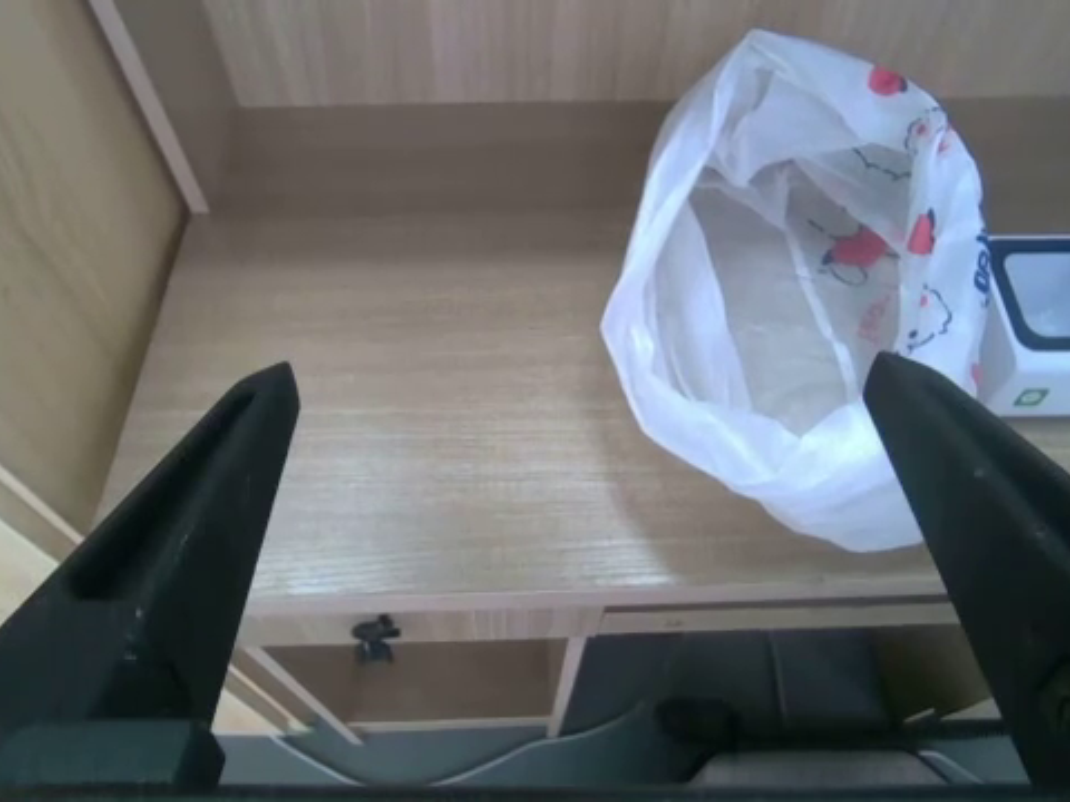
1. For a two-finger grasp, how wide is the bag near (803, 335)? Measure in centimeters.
21.8 cm, roughly.
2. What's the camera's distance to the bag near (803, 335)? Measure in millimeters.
Around 532 mm.
